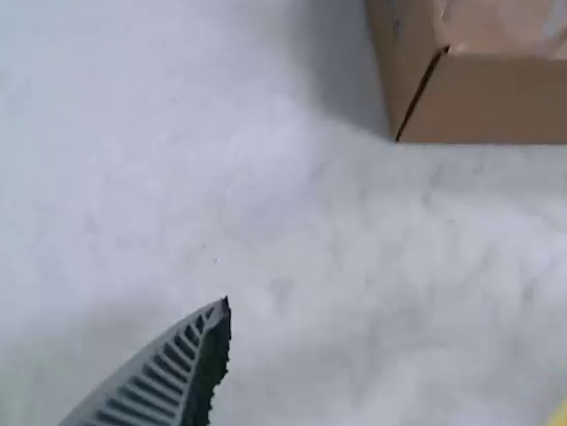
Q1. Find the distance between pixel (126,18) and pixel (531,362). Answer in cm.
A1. 22.5 centimetres

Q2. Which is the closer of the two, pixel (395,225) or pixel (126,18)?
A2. pixel (395,225)

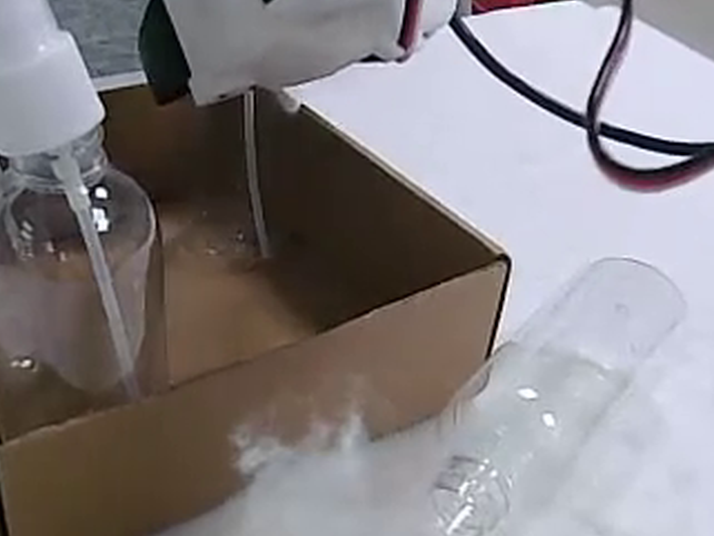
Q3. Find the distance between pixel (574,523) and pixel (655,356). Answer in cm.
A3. 8.5 centimetres

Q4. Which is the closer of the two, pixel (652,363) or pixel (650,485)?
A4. pixel (650,485)

